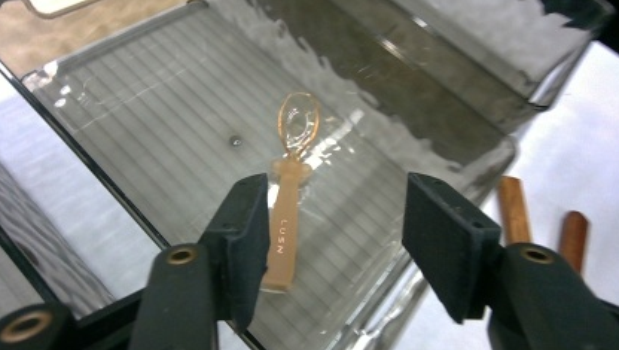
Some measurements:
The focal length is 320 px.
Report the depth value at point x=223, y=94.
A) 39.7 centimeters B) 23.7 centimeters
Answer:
B)
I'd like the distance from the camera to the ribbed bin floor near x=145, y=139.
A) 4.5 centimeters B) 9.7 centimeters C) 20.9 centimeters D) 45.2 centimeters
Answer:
C)
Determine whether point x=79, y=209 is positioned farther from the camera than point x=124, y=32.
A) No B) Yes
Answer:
A)
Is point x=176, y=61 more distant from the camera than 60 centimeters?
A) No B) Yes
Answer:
A)
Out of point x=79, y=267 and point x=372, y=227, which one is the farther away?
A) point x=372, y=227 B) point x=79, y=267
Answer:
A)
